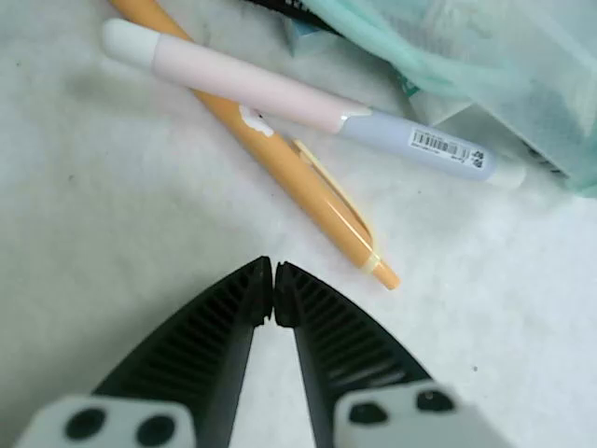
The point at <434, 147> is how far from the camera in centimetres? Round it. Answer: Roughly 13cm.
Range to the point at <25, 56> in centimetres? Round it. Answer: Roughly 13cm.
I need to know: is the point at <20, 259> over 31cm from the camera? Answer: Nope.
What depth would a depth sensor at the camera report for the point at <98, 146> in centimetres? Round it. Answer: Roughly 13cm.
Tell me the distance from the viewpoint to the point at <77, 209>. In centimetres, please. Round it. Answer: Roughly 13cm.
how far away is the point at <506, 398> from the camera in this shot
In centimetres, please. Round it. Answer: Roughly 14cm.
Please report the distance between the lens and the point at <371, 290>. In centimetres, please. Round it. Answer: Roughly 14cm.
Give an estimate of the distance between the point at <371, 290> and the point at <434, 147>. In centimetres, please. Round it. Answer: Roughly 5cm.
